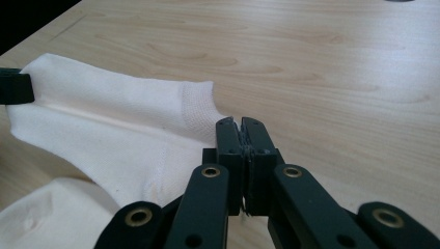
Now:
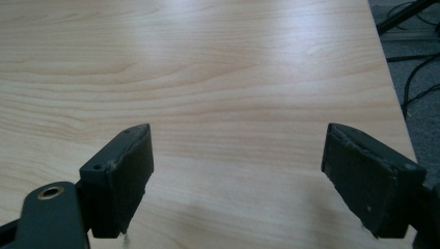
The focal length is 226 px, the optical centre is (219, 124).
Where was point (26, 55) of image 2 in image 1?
hidden
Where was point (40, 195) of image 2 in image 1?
on the gripper
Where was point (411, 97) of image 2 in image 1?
out of view
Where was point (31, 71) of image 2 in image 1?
hidden
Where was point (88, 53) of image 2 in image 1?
[339, 163]
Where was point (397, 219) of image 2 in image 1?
on the gripper
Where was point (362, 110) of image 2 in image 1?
out of view
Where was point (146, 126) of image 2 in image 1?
on the gripper
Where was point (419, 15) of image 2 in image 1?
out of view
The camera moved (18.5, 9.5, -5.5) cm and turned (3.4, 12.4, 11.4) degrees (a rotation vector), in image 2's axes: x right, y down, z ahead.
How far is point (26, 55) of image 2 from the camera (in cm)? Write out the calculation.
Same point in image 1: hidden, so can't triangulate
Estimated depth ≈ 24.4 cm
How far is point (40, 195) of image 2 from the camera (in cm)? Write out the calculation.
Same point in image 1: it moves with the camera, so can't triangulate
Estimated depth ≈ 6.0 cm
